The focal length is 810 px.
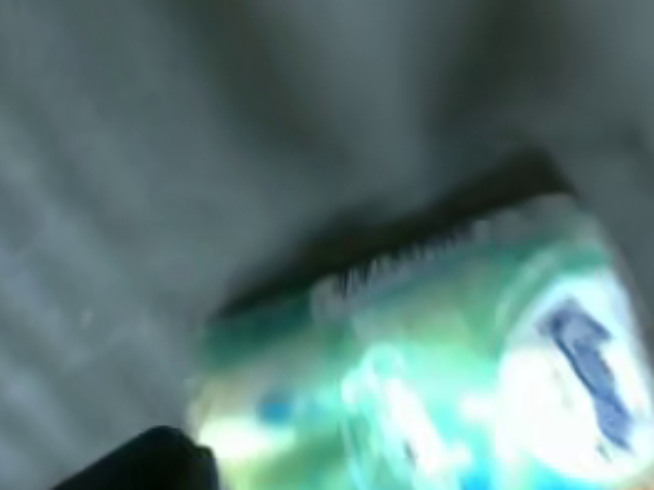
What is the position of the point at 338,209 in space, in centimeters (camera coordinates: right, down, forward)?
(0.2, -0.7, 14.9)

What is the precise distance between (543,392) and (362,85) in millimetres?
59

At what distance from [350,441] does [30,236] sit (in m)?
0.071

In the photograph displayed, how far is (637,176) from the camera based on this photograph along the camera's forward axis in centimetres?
13.8

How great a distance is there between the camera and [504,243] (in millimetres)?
127

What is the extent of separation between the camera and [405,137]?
141 mm

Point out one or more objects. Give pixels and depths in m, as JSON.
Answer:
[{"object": "blurred green-and-blue packet", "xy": [434, 392], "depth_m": 0.124}]

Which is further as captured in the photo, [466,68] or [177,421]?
[177,421]

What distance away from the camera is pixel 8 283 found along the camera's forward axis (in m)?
0.163

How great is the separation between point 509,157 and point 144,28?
6.4 cm

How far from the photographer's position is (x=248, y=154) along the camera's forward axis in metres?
0.146

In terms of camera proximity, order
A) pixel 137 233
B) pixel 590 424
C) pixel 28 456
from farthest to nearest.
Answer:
pixel 28 456 > pixel 137 233 > pixel 590 424

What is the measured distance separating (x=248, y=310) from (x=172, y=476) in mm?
61

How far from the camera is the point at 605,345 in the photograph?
119mm

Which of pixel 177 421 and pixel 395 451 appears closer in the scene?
pixel 395 451

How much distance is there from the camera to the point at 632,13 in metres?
0.125

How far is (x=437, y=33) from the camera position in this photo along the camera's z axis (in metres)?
0.132

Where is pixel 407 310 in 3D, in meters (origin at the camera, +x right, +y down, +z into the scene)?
(0.013, 0.010, 0.128)
